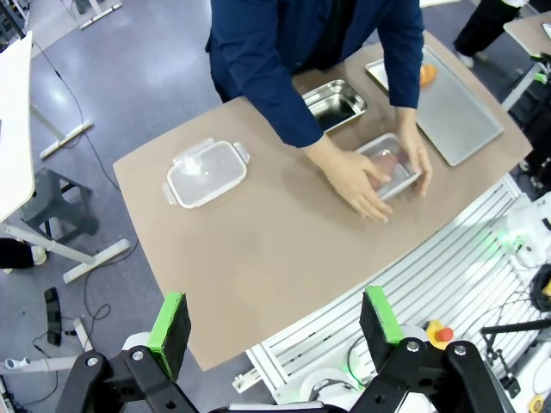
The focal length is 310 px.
> Is the surface at (458, 289) farther from the camera than the surface at (89, 178)? Write 1 for yes and 0 for no.
0
> How far does the camera sit from the surface at (227, 389)?
Somewhere near 1.358 m.
> What's the straight distance from the surface at (227, 389) over to the surface at (458, 289)?
That's roughly 1.157 m.
